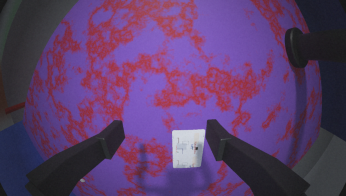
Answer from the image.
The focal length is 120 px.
Guess how far the card located at (x=187, y=148) is from the lens.

7.6 inches.

distance from the card located at (x=187, y=148) to the point at (x=242, y=20)?

Just about 9.4 inches.

Distance, the point at (x=247, y=82) to the point at (x=268, y=54)?

I get 2.9 inches.

